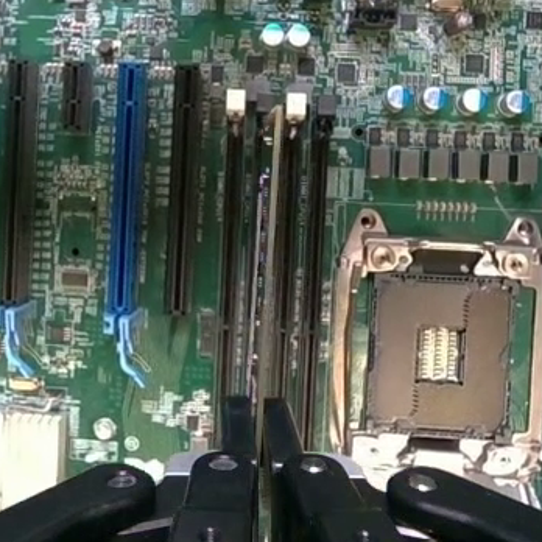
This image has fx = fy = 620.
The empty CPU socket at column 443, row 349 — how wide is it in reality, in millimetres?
roughly 48 millimetres
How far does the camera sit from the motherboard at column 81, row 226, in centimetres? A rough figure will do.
roughly 23 centimetres
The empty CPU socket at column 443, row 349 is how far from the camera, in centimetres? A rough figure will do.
roughly 22 centimetres
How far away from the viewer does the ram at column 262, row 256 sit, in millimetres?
roughly 223 millimetres
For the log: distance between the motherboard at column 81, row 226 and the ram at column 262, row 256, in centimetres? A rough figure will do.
roughly 7 centimetres
